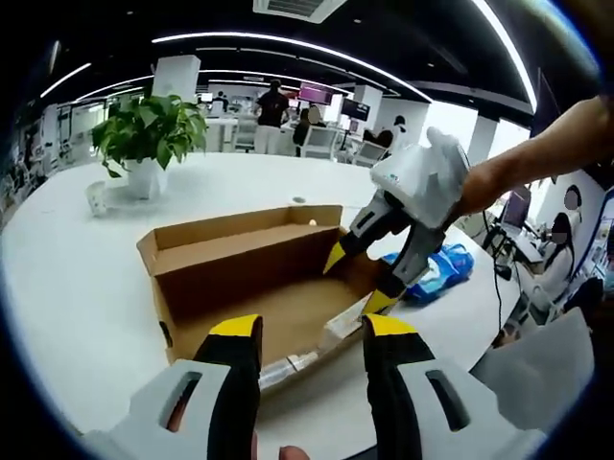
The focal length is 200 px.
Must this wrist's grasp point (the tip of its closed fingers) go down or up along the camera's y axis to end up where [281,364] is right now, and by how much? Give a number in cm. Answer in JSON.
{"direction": "down", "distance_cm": 9.6}

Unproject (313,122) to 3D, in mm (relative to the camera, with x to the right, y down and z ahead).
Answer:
(-15, -1442, 2491)

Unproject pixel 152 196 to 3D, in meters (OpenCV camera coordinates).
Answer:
(-0.471, -0.091, 0.443)

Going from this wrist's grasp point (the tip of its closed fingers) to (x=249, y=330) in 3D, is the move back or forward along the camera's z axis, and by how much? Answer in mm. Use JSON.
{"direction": "back", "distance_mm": 32}

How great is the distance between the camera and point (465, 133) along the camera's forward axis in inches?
139.61

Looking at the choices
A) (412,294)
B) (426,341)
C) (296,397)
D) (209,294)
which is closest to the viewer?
(296,397)

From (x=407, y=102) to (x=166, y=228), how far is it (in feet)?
22.36

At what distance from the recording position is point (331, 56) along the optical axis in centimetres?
367.3

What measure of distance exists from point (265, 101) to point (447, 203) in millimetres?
2989

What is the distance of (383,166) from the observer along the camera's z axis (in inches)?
5.95

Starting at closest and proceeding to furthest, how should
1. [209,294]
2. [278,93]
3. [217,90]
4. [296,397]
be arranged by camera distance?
1. [296,397]
2. [209,294]
3. [278,93]
4. [217,90]

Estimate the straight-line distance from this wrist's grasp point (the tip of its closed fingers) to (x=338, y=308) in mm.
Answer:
190

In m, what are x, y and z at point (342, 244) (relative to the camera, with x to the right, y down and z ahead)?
(0.034, 0.020, 0.241)

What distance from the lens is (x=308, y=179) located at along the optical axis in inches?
31.64

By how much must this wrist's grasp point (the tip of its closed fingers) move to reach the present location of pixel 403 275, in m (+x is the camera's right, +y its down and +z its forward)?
(0.091, -0.003, 0.059)

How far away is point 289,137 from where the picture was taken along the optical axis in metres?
2.86

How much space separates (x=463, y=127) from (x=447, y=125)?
1.647 feet

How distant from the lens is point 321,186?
30.13 inches

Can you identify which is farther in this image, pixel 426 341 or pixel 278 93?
pixel 278 93

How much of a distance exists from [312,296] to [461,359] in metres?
0.29

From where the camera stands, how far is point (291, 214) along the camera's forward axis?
0.45m

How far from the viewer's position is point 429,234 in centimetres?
17.1

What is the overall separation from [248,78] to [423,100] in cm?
537.7

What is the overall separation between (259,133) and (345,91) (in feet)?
15.65

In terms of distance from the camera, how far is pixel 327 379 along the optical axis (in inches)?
7.68

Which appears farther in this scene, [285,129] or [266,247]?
[285,129]

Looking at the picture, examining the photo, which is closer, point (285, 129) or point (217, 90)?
point (285, 129)
